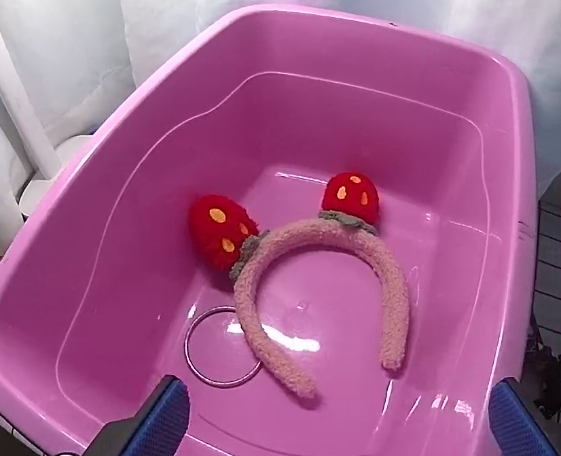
### The point at (232, 351) to the point at (129, 244), how far in inches?
~5.0 inches

### The point at (117, 227) to the point at (544, 101), how far in inches?
~12.9 inches

### The point at (337, 350) to the point at (441, 117), how far in inches?
~8.7 inches

### Report the depth value at the point at (337, 350). In inches, please.
~13.2 inches

### what is distance of the point at (544, 101) to the camera
In inches, please.
~10.5 inches

